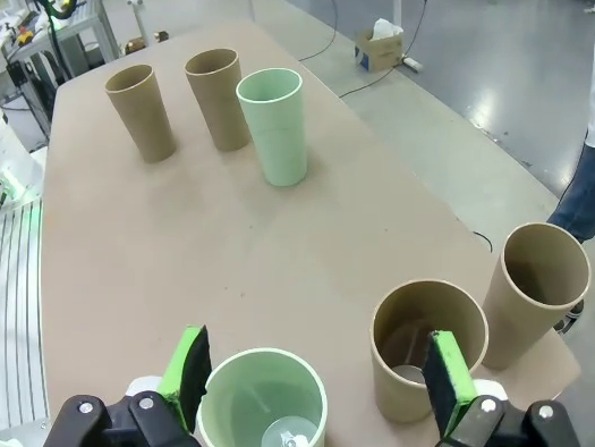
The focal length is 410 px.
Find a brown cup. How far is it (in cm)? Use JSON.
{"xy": [212, 86], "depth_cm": 58.9}
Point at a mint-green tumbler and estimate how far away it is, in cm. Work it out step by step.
Location: (268, 86)
Opposite edges: (268, 69), (275, 185)
Size in the image = sqrt((275 - 268)**2 + (185 - 69)**2) = 116 px
True size ~ 17.2 cm
Depth = focal length * true size / size in the image = 410 * 17.2 / 116 = 60.8 cm
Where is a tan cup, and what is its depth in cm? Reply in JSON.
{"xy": [542, 277], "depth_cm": 33.9}
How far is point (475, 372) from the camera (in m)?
0.387
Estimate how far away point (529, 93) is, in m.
2.191
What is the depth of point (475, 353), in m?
0.272
